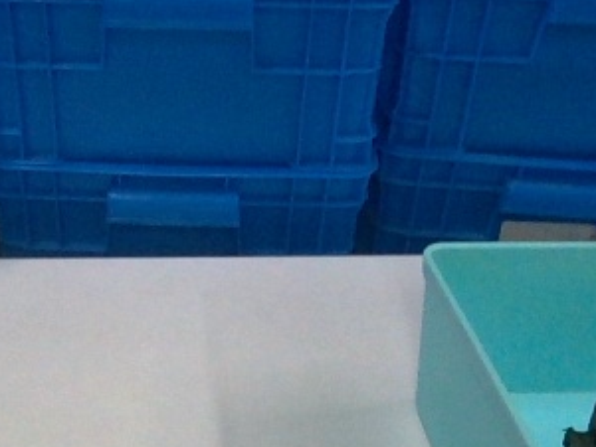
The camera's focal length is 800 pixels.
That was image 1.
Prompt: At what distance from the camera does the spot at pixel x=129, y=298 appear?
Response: 54.7 centimeters

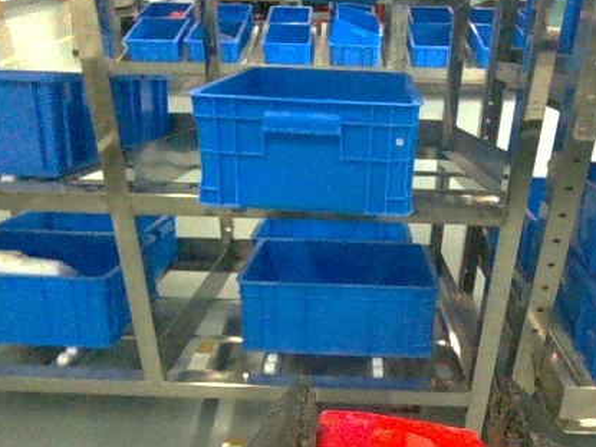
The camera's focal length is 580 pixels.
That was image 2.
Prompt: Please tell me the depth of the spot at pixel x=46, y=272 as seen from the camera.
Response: 126.4 centimeters

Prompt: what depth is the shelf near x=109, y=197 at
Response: 98.1 centimeters

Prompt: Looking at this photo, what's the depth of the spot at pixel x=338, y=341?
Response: 122.6 centimeters

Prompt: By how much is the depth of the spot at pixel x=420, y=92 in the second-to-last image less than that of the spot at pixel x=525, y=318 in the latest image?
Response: 38.1 centimeters

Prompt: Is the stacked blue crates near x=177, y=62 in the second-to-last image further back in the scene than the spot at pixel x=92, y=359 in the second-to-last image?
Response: yep

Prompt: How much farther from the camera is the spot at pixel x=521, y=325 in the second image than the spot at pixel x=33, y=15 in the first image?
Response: 50.1 centimeters

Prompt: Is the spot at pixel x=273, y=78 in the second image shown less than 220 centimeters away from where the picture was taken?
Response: yep

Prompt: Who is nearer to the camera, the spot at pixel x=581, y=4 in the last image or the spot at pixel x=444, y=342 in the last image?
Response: the spot at pixel x=581, y=4 in the last image

